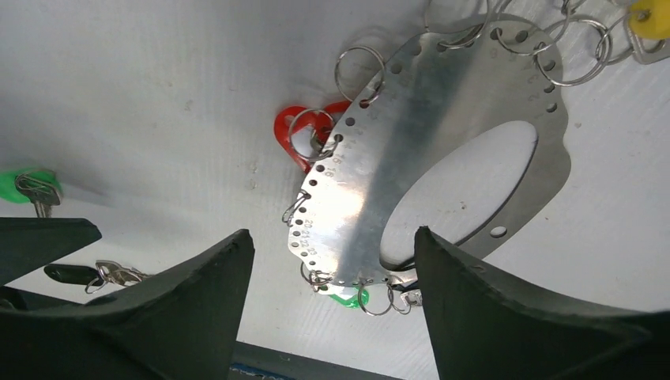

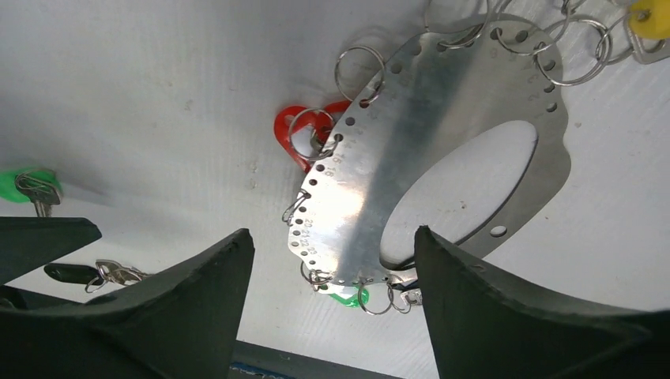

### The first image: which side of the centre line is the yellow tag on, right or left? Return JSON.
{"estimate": "right"}

